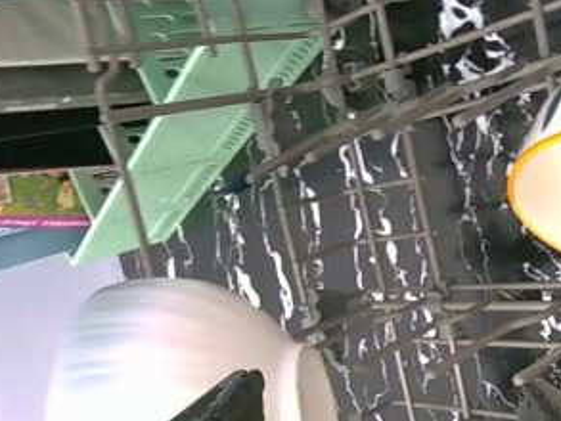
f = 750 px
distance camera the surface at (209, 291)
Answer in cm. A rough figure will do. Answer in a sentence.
Looking through the camera, the surface at (209, 291) is about 25 centimetres away.
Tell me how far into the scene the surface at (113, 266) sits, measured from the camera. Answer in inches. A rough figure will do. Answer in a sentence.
From where the picture was taken, the surface at (113, 266) is about 32 inches away.
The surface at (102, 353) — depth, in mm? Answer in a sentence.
The camera is separated from the surface at (102, 353) by 231 millimetres.
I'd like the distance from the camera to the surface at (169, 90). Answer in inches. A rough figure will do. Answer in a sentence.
From where the picture was taken, the surface at (169, 90) is about 18 inches away.
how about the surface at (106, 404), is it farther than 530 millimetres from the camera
Nope
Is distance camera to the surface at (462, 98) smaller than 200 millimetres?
Nope
